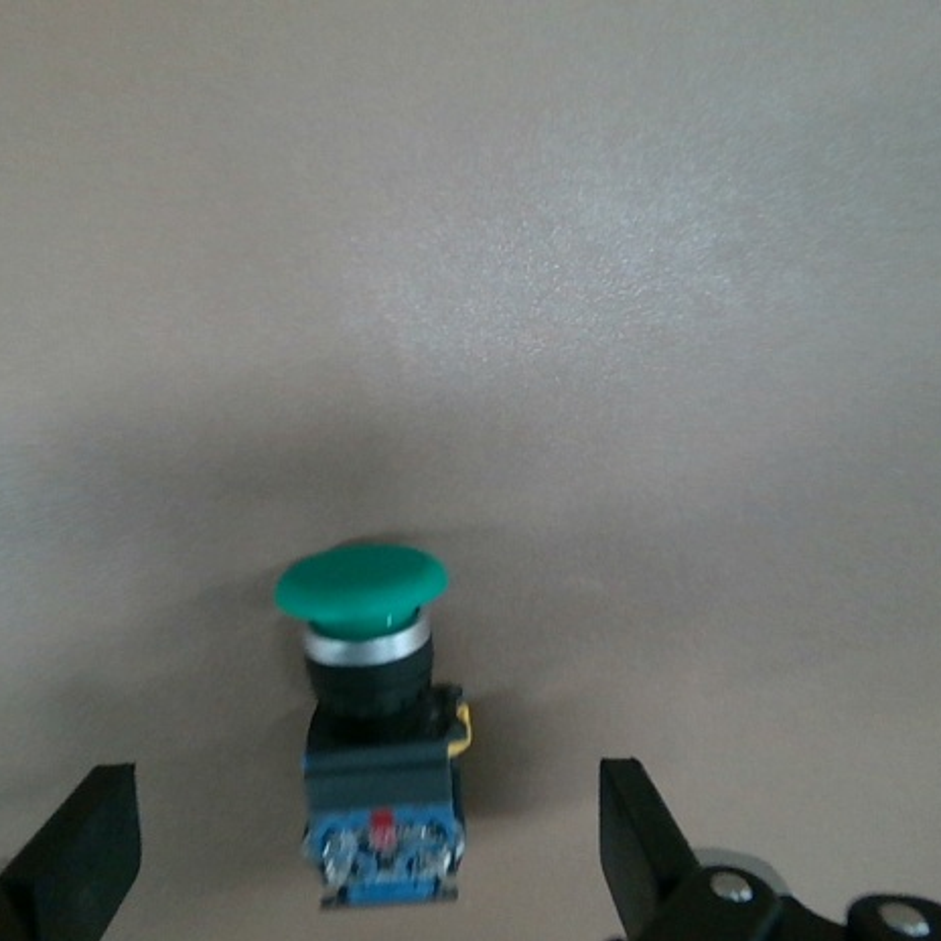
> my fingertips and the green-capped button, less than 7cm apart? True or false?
True
